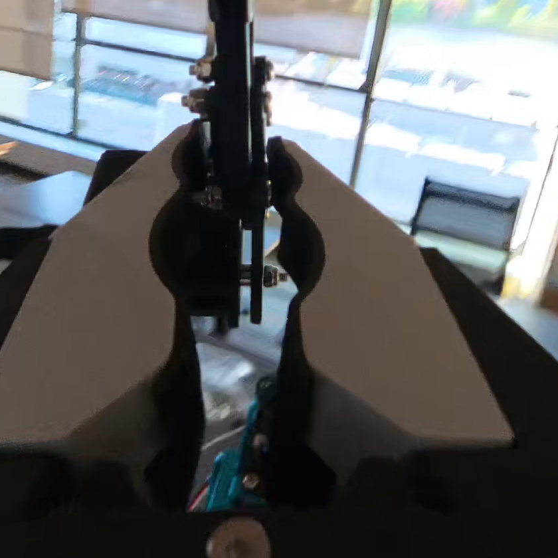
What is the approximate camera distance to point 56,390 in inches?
2.82

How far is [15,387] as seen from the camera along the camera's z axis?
0.235ft

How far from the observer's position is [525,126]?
3.307m

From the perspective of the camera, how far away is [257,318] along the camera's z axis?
0.456ft

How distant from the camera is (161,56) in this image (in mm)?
3891

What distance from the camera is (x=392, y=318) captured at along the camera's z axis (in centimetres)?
8.3

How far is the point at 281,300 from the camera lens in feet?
5.201

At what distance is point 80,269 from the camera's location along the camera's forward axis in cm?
8.8
